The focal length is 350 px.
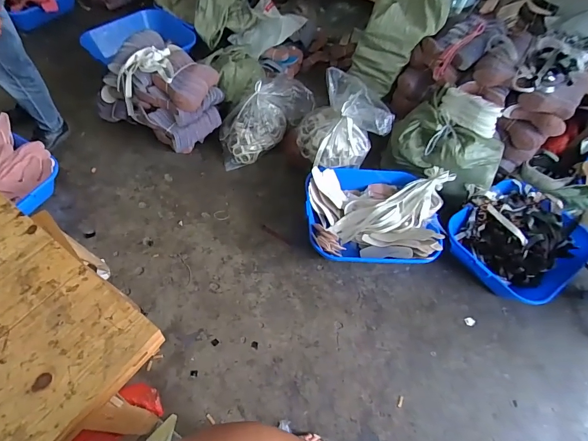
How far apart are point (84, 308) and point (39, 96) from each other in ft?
4.485

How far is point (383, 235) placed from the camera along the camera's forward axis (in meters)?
1.630

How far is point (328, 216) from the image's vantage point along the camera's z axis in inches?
68.39

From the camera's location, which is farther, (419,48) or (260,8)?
(260,8)

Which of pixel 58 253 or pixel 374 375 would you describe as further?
pixel 374 375

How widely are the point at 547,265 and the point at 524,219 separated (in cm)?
23.6

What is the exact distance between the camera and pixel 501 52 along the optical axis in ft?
5.343

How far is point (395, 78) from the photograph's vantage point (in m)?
1.885

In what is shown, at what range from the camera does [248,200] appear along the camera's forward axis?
1824 millimetres

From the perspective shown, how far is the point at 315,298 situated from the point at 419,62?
1.229 metres

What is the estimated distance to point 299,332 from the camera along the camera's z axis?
1.460m

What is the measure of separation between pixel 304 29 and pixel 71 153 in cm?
160.1

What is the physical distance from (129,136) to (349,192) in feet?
4.234

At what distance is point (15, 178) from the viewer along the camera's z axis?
1616mm

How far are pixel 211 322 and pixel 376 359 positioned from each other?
720mm

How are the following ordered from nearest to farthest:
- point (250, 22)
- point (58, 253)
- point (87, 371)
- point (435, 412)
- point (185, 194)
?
point (87, 371)
point (58, 253)
point (435, 412)
point (185, 194)
point (250, 22)

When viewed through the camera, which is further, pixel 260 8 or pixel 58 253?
pixel 260 8

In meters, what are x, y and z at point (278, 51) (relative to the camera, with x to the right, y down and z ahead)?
(-0.110, -1.009, 2.210)

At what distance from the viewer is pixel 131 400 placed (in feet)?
3.580

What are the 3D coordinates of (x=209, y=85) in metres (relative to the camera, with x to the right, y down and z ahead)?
(-0.428, -0.659, 1.751)

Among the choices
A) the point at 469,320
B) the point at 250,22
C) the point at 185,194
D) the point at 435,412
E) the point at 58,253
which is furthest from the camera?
the point at 250,22

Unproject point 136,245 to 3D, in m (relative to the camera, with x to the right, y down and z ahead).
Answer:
(-0.754, 0.121, 1.573)

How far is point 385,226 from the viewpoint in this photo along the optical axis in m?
1.628
